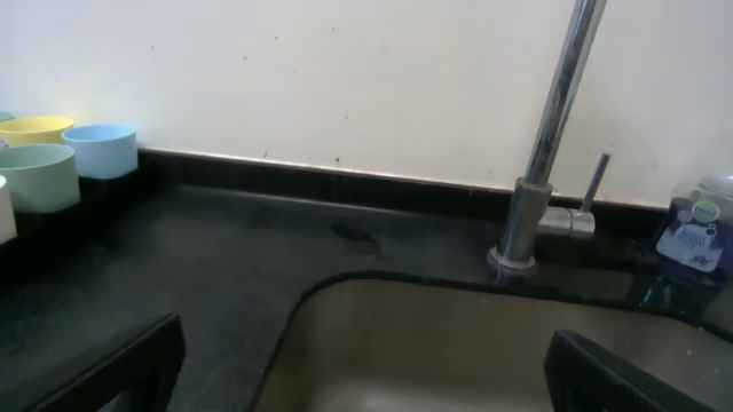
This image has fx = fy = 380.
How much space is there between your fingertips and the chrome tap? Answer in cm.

34.5cm in a straight line.

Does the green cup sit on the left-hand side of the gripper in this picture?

yes

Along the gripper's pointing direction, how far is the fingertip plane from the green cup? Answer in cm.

26.5cm or so.

